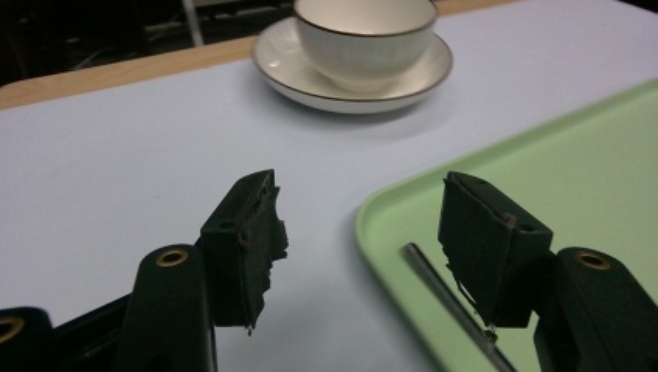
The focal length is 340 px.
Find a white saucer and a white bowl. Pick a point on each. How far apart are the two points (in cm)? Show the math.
White saucer: pixel (284, 53), depth ≈ 33.5 cm
White bowl: pixel (363, 36), depth ≈ 23.4 cm
Difference across the image ≈ 7.4 cm
Depth difference = 33.5 - 23.4 = 10.1 cm
Straight-line distance = sqrt(difference across the image^2 + depth difference^2) = sqrt(7.4^2 + 10.1^2) = 12.5 cm
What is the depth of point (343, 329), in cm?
16.6
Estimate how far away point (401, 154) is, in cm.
25.8
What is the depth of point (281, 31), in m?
0.342
